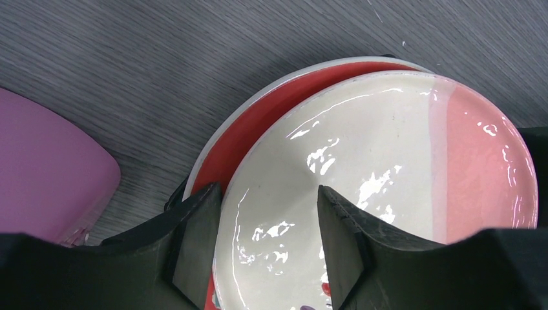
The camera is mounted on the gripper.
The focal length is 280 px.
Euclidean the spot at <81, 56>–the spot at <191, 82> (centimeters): 5.7
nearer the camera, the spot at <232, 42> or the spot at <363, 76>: spot at <363, 76>
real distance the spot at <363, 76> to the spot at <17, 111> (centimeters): 17.4
